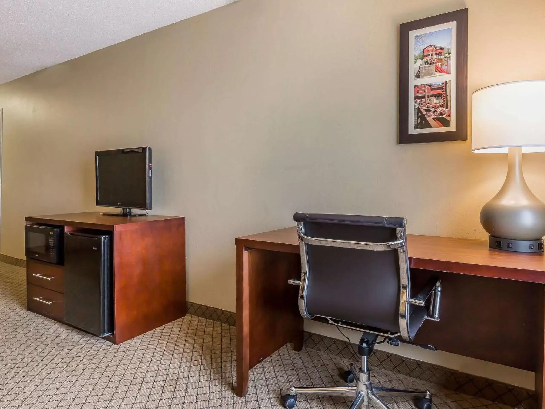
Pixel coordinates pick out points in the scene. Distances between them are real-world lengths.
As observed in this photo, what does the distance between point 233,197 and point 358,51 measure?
1247mm

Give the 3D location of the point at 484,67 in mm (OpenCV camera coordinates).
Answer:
(1010, -653, 1648)

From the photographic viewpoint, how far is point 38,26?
287 centimetres

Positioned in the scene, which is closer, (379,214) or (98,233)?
(379,214)

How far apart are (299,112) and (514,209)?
130 cm

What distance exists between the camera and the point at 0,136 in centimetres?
462

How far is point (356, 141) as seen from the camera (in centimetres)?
200

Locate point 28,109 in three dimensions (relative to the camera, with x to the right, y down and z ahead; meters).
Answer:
(-2.88, -1.12, 4.20)

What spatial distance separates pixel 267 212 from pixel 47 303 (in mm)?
1879

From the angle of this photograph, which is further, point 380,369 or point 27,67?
point 27,67

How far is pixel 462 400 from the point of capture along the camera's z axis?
1.67m

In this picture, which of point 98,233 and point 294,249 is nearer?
point 294,249

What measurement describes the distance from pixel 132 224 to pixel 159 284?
20.2 inches

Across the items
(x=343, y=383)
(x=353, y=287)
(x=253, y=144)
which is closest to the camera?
(x=353, y=287)

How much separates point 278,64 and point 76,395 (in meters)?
2.17

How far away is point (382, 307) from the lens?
4.22ft

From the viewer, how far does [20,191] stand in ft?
14.4

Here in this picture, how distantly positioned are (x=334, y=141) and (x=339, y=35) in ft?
2.01

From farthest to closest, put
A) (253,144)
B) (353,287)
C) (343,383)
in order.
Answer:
1. (253,144)
2. (343,383)
3. (353,287)

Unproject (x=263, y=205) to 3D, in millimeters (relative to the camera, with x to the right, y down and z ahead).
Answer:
(-58, 10, 2375)

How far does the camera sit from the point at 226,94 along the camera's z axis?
2549 mm

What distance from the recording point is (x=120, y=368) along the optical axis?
78.4 inches

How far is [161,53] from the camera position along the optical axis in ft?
9.56
